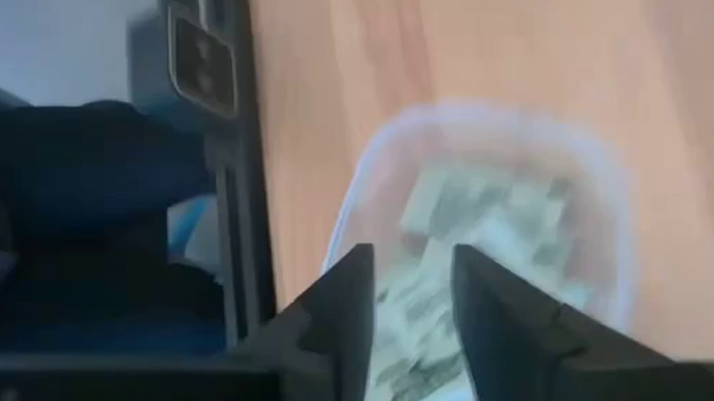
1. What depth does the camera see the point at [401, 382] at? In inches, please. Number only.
6.4
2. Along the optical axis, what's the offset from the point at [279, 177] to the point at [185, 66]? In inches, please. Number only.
-1.2
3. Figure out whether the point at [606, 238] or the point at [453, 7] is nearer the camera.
point at [606, 238]
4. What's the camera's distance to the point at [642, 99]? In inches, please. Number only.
7.0
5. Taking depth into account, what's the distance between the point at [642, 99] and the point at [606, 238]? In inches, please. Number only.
2.3
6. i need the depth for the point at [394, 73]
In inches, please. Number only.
8.6
